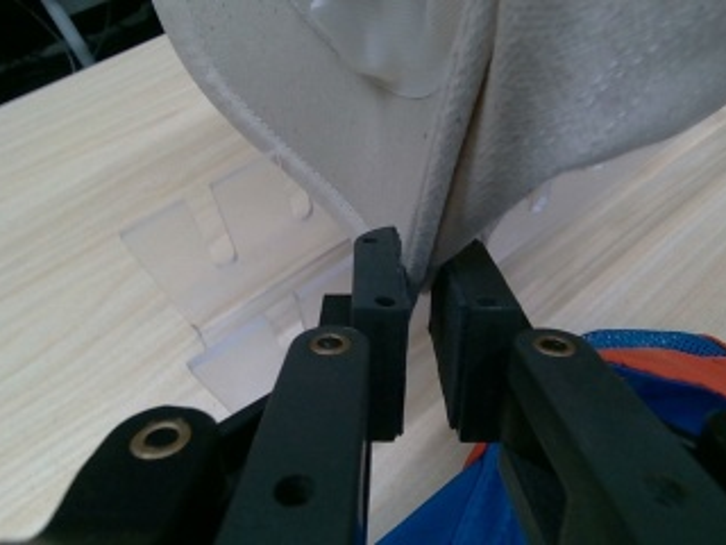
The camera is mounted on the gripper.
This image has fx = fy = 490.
Find the depth of pixel (323, 105). Measure in m. Answer in JSON.
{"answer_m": 0.154}
Is pixel (468, 157) located more distant from the camera compared to pixel (17, 246)? Answer in JSON.
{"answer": false}
Please identify which of pixel (207, 210) and pixel (497, 330) is nearest the camera. Answer in JSON.
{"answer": "pixel (497, 330)"}
